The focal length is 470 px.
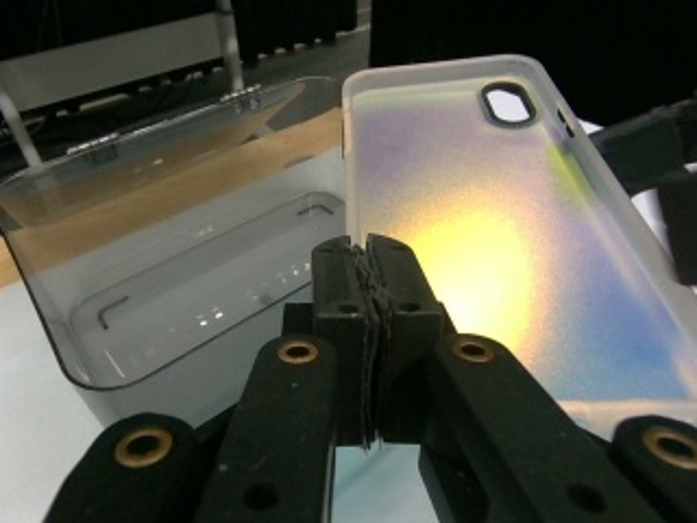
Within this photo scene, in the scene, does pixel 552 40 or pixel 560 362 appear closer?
pixel 560 362

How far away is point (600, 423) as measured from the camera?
0.316ft

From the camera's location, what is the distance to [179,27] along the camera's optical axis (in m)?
1.560

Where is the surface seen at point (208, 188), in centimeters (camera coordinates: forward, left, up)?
(34.2, 10.4, 5.4)

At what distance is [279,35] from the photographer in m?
2.268

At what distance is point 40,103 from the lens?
1.403 meters

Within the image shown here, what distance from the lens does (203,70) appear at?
212.2cm

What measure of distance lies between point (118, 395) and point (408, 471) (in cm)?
14.5

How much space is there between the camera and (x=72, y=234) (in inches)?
11.37

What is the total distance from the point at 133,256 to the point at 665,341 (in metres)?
0.330

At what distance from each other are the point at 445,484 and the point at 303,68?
238.9cm

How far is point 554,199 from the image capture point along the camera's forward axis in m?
0.125

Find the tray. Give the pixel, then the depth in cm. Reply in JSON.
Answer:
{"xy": [179, 317], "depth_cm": 30.0}

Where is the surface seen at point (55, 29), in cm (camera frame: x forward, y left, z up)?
(136.9, 89.4, 70.8)

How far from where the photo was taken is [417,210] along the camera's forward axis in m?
0.128

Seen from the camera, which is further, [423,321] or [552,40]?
[552,40]

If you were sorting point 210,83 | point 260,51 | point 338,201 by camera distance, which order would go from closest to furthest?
point 338,201, point 210,83, point 260,51

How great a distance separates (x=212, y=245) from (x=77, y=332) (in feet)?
0.363
